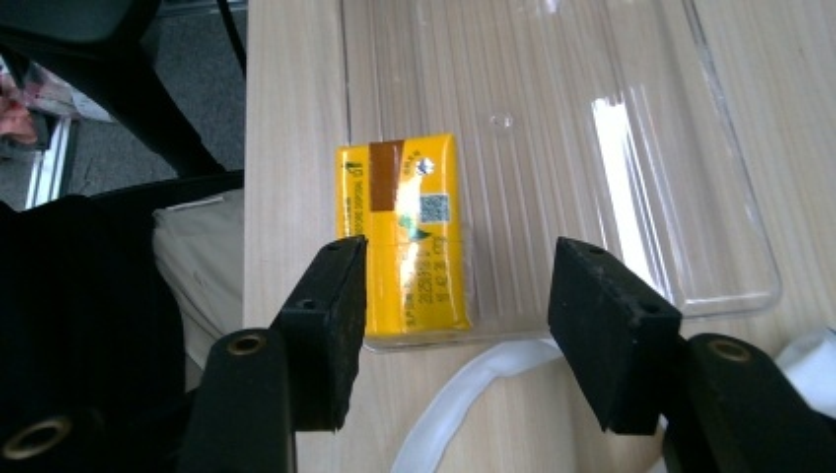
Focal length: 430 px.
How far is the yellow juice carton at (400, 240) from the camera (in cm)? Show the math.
Actual size: about 6.1 cm
Endpoints: (392, 143), (408, 333)
Size in pixels = sqrt((408 - 392)^2 + (333 - 143)^2) = 191 px
Distance from the camera = focal length * actual size / size in pixels = 430 * 6.1 / 191 = 13.7 cm
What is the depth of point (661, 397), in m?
0.071
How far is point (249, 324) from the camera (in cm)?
25.0
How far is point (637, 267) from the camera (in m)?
0.232
